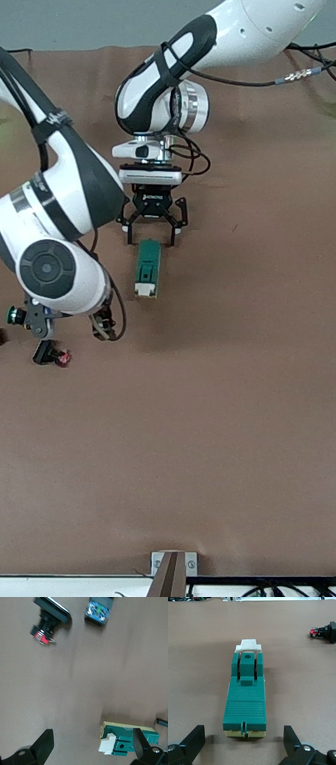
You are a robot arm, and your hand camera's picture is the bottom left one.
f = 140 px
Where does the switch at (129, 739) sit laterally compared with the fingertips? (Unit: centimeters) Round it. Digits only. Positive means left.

-6

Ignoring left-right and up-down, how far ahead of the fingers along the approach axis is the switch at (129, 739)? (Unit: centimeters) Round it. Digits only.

8

